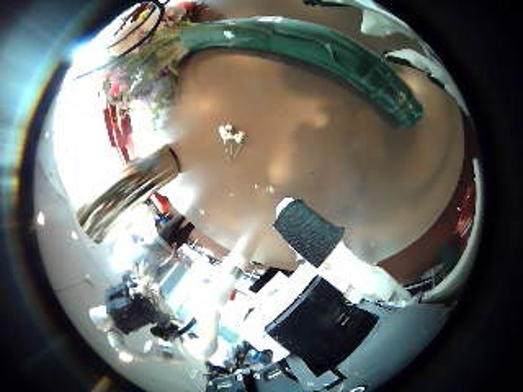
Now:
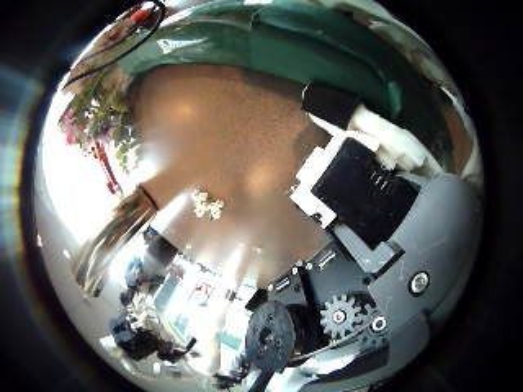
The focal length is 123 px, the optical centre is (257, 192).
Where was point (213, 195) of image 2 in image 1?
[238, 128]
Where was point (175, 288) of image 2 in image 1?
[181, 278]
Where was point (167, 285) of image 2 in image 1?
[174, 274]
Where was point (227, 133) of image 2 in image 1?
[254, 77]
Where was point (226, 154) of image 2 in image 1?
[251, 91]
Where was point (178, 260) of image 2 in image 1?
[189, 251]
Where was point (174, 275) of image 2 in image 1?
[182, 264]
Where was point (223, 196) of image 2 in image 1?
[248, 129]
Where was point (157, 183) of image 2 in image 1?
[187, 136]
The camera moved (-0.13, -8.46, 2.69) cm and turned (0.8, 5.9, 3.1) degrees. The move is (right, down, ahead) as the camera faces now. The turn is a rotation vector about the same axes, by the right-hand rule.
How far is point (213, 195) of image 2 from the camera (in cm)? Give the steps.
In image 1: (238, 128)
Lens distortion: too large to triangulate
Depth ≈ 12.5 cm
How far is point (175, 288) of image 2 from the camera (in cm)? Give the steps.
In image 1: (181, 278)
Lens distortion: too large to triangulate
Depth ≈ 345.6 cm
